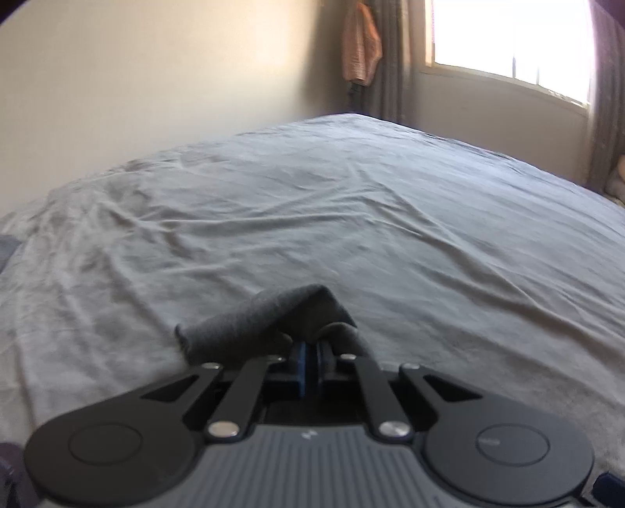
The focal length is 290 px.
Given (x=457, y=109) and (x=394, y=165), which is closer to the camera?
(x=394, y=165)

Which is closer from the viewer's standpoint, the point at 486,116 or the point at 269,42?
the point at 269,42

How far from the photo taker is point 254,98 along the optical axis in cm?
149.0

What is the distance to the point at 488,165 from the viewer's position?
676 mm

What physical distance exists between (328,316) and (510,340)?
5.37 inches

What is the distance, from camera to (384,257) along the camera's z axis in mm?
256

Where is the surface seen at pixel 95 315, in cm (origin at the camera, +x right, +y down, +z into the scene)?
(-17.1, 3.2, 18.7)

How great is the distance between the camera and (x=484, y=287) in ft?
0.718

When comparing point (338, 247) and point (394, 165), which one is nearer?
point (338, 247)

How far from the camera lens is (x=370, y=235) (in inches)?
11.47

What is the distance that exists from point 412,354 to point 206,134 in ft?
5.177

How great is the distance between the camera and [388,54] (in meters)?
1.647

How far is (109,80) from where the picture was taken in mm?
835

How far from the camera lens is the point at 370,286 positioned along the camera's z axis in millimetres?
222

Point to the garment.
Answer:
(269, 320)

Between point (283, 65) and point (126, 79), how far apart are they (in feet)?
3.347

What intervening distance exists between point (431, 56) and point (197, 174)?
2214mm

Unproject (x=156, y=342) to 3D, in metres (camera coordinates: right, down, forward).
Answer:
(-0.099, 0.044, 0.169)
